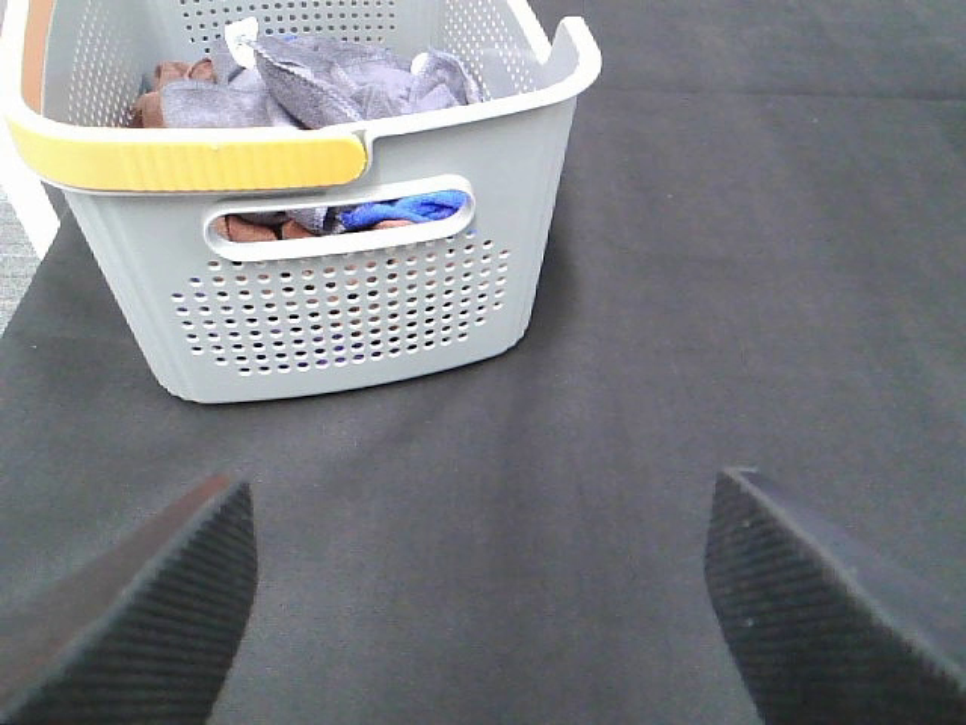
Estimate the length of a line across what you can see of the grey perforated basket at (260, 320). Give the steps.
Real span ≈ 22.4 cm
Edge pixels: (68, 200), (554, 200)
Span in the image = 554 − 68 = 486 px
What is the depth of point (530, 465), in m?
0.42
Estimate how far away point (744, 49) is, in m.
0.77
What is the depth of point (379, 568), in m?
0.38
